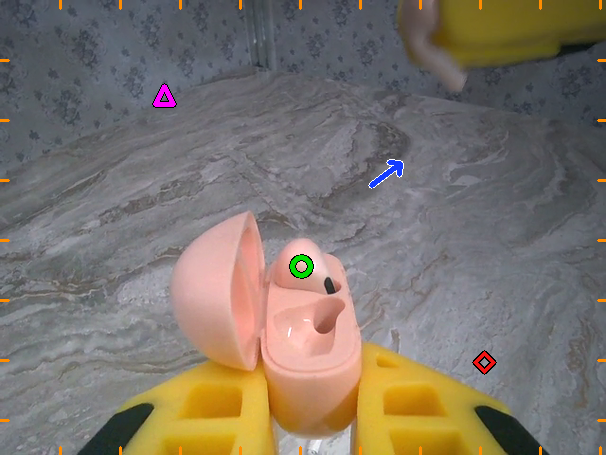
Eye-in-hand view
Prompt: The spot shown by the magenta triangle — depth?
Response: ~655 mm

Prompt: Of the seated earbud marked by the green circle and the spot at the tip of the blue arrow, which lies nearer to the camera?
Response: the seated earbud marked by the green circle

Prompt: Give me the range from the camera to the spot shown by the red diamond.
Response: ~249 mm

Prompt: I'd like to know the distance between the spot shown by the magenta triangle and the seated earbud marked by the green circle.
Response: ~666 mm

